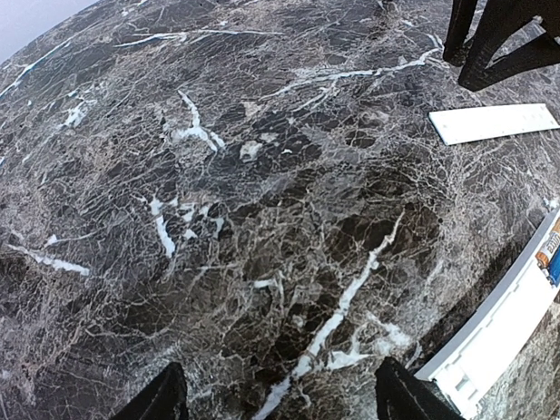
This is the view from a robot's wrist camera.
How far off is pixel <493, 25> from whoever took this picture?
A) 0.172 metres
B) 0.292 metres
C) 0.498 metres
D) 0.101 metres
D)
How far off is pixel <258, 325> from whoever took this picture?
A) 0.219 metres
B) 0.145 metres
B)
How far off is pixel <440, 327> from whoever took this picture?
A) 0.140 metres
B) 0.080 metres
C) 0.026 metres
D) 0.046 metres
A)
How far off is pixel <319, 225> from whoever took this picture?
A) 0.167 metres
B) 0.694 metres
C) 0.082 metres
D) 0.340 metres
A)
How far off is pixel <158, 152> from whoever took this picture?
A) 0.404 metres
B) 0.191 metres
C) 0.090 metres
B)
How far off is pixel <492, 26> from whoever took this picture?
A) 0.293 metres
B) 0.102 metres
C) 0.060 metres
D) 0.173 metres
B)
